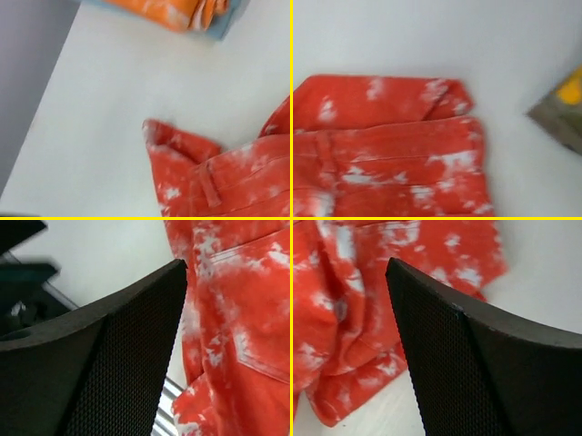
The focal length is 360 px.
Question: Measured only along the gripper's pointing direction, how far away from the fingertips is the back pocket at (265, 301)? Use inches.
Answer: 4.3 inches

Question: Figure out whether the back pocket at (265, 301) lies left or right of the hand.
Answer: left

